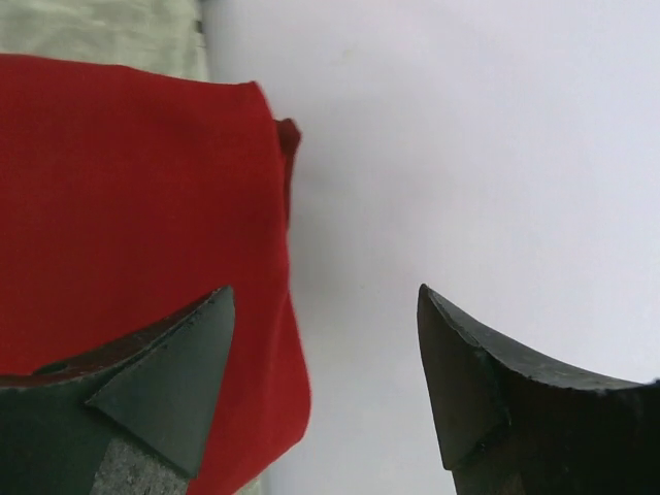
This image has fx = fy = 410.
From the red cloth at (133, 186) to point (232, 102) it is 7.5 cm.
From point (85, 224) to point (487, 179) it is 20.6 cm.
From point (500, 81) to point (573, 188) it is 6.8 cm.
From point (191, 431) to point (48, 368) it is 4.2 cm.
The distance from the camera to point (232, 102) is 23.1 cm.
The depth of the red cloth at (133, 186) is 19.3 cm.
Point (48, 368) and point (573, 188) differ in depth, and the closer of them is point (48, 368).
